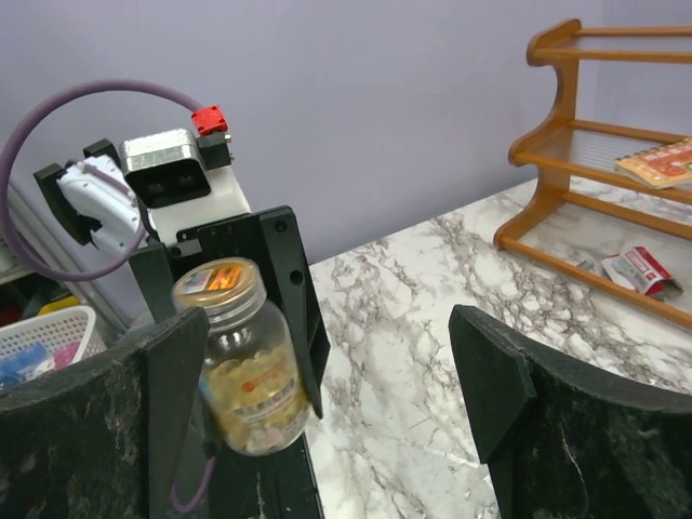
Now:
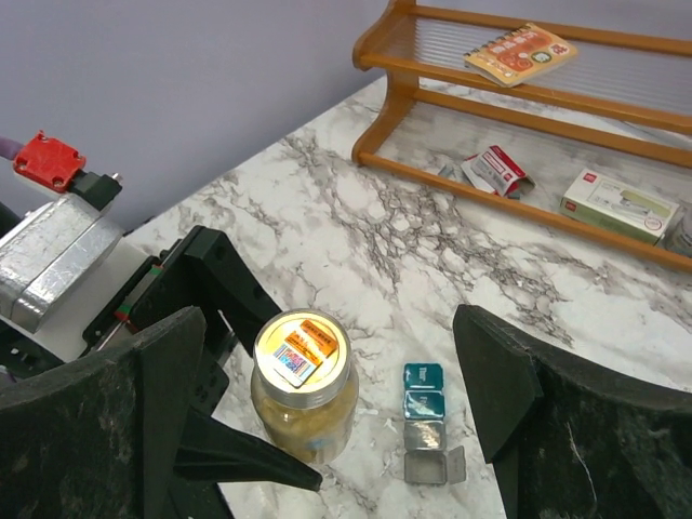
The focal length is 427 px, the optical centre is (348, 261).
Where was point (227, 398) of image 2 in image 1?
[342, 418]
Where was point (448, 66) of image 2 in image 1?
[598, 168]
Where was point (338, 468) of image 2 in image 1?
[430, 507]
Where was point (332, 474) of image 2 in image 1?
[422, 510]
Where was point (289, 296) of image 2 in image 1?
[413, 346]
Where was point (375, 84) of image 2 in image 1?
[526, 185]
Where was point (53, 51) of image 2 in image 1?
[282, 128]
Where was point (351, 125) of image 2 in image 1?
[498, 215]
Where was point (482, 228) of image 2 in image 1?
[617, 322]
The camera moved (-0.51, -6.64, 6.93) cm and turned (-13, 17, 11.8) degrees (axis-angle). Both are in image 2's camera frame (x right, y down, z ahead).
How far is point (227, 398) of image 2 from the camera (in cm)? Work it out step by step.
Match in image 1: (342, 418)
Lens distortion: small
Without the rotation = (342, 418) rotated by (13, -17, -11.8) degrees = (238, 330)
Parallax in y = 330 - 398 = -68 px
Pixels from centre = 330 - 261 = 69 px
Depth = (focal length * move down - pixels from centre * move ahead) / parallax = (427 * (-6.64) - 69 * 6.93) / (-68) = (-2835.28 - 478.17) / (-68) = -3313.45 / (-68) = 48.7 cm
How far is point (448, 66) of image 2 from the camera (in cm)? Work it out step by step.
Match in image 1: (598, 168)
Lens distortion: small
Without the rotation = (598, 168) rotated by (13, -17, -11.8) degrees = (431, 40)
Parallax in y = 40 - 66 = -26 px
Pixels from centre = 40 - 261 = -221 px
Depth = (focal length * move down - pixels from centre * move ahead) / parallax = (427 * (-6.64) - (-221) * 6.93) / (-26) = (-2835.28 - (-1531.53)) / (-26) = -1303.75 / (-26) = 50.1 cm
